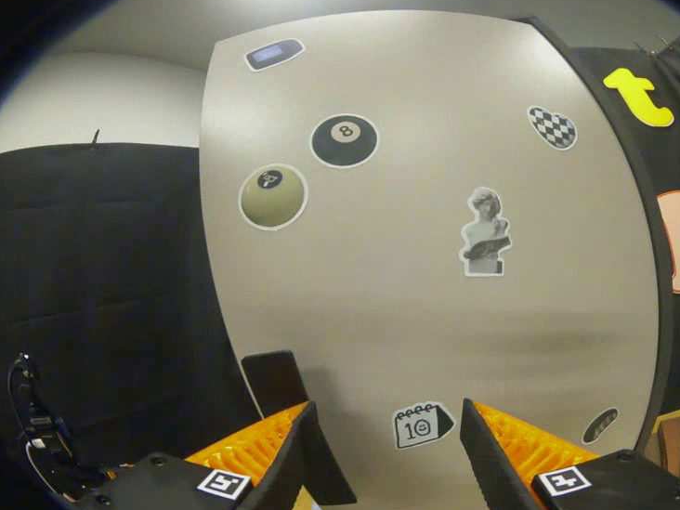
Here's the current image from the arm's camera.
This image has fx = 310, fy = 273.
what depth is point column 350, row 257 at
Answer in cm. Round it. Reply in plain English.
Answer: 17 cm, roughly.
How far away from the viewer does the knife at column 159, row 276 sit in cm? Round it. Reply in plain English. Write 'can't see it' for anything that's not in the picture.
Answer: can't see it
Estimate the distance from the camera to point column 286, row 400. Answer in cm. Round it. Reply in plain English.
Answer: It's about 14 cm away.
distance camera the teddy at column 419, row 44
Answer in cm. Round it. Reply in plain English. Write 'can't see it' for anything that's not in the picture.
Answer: can't see it
